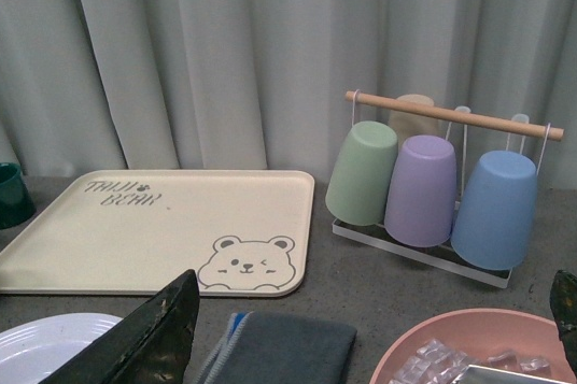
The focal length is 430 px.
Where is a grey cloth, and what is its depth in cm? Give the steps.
Pixel: (282, 363)
Edge pixels: (198, 374), (343, 374)
Size in the image = 343 − 198 = 145 px
Physical size ≈ 12.9 cm
Distance = focal length × physical size ÷ size in the image = 430 × 12.9 ÷ 145 = 38.3 cm
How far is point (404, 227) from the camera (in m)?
0.464
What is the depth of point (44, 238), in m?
0.574
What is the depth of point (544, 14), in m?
0.543
